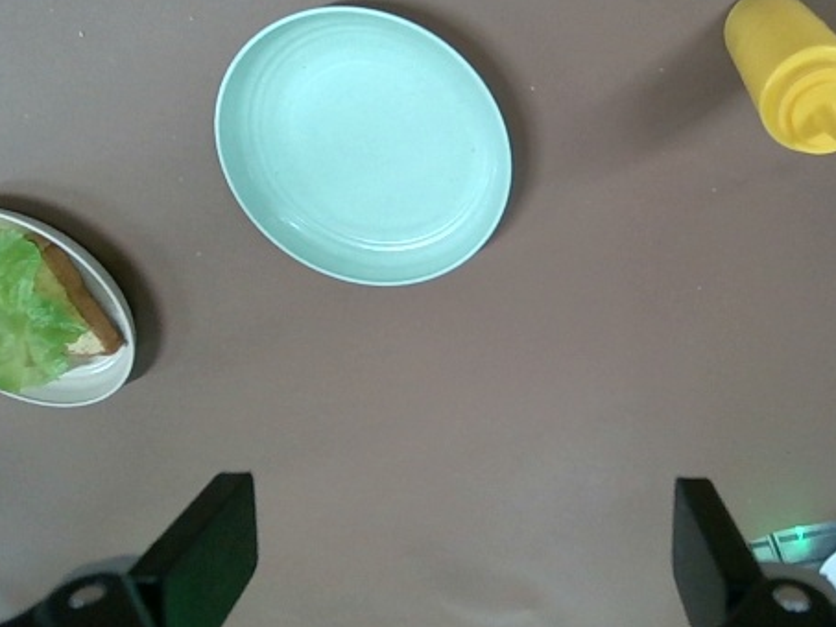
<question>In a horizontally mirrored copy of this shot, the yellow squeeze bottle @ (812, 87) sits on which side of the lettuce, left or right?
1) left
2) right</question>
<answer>1</answer>
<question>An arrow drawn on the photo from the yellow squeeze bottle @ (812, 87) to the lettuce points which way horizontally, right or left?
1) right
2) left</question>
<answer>2</answer>
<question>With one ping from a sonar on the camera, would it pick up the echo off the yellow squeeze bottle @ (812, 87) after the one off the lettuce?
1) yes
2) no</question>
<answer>2</answer>
